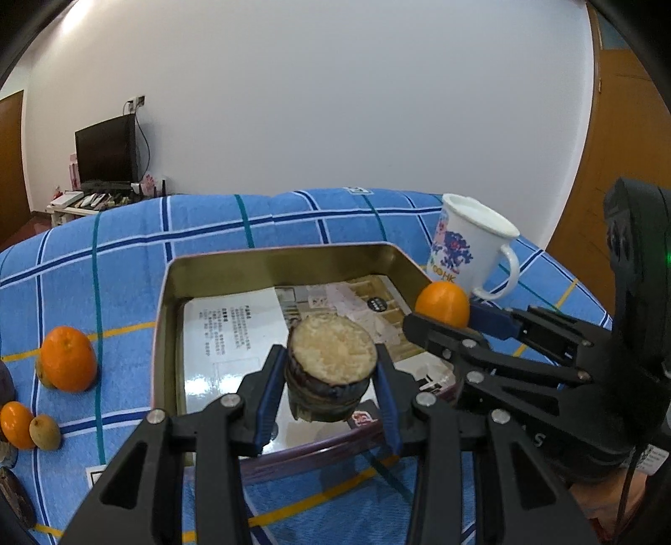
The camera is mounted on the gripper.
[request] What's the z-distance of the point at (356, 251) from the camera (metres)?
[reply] 0.234 metres
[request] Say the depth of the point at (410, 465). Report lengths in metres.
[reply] 0.123 metres
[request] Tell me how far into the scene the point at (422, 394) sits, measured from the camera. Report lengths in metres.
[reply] 0.079 metres
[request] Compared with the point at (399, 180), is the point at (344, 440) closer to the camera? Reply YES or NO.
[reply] YES
